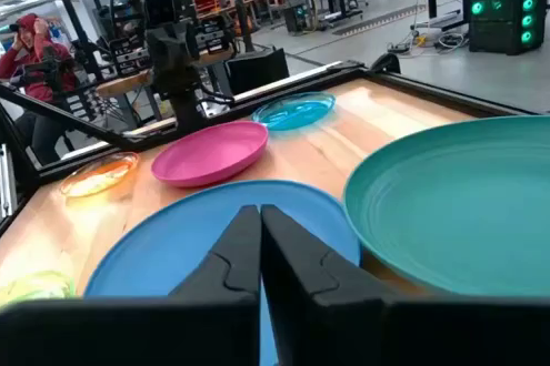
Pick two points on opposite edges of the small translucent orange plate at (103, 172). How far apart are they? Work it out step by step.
Physical size ≈ 15.3 cm
Edges: (62, 192), (138, 159)
Size in the image = √((138 − 62)² + (192 − 159)²) = 83 px
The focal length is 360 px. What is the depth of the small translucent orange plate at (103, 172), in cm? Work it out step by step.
Depth = focal length × physical size / size in the image = 360 × 15.3 / 83 = 66.4 cm
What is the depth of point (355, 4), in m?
5.308
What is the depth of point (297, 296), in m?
0.068
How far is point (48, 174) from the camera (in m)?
0.750
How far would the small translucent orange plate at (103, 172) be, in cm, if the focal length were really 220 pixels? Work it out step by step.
Depth = focal length × physical size / size in the image = 220 × 15.3 / 83 = 40.6 cm
